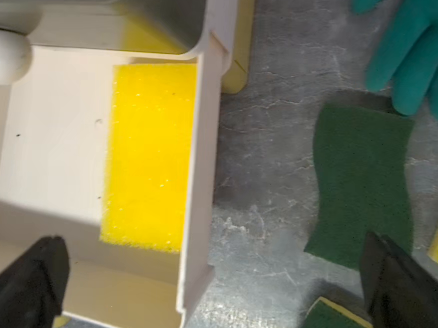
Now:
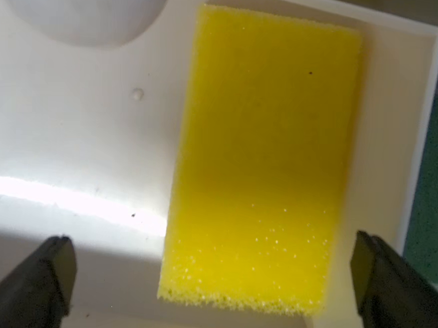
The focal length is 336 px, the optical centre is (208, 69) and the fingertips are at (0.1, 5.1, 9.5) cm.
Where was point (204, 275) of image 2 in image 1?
[125, 226]
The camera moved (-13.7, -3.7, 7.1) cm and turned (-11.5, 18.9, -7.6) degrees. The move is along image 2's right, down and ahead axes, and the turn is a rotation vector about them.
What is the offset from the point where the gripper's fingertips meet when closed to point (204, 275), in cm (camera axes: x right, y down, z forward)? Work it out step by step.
Same point in image 1: (125, 226)
Lens distortion: small
Corrected for the turn = (125, 226) rotated by (11.5, -18.9, 7.6) degrees = (-15, 146)
Parallax in x = -15 - 204 = -219 px
Pixels from centre = -15 - 208 = -223 px
Depth = (focal length · move right - pixels from centre · move ahead) / parallax = (336 · (-13.7) - (-223) · 7.1) / (-219) = (-4603.2 - (-1583.3)) / (-219) = -3019.9 / (-219) = 13.8 cm
Right of the camera ≈ -0.2 cm
Down from the camera ≈ 7.9 cm
From the fingertips = (right, down, depth) - fingertips = (-0.2, 7.9, 13.8) - (0.1, 5.1, 9.5) = (-0.3, 2.8, 4.3) cm
Is that point where the fingertips would close? no
